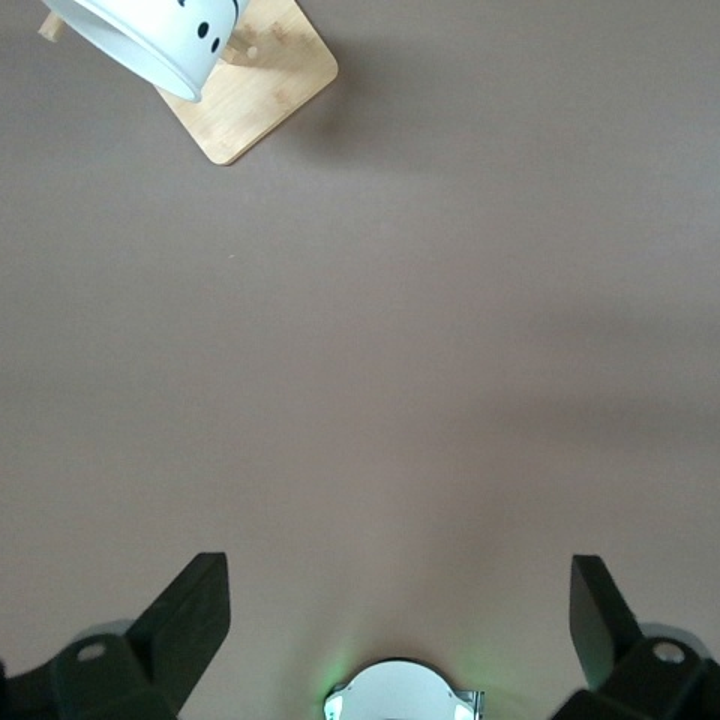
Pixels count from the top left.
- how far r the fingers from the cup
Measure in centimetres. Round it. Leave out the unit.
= 31
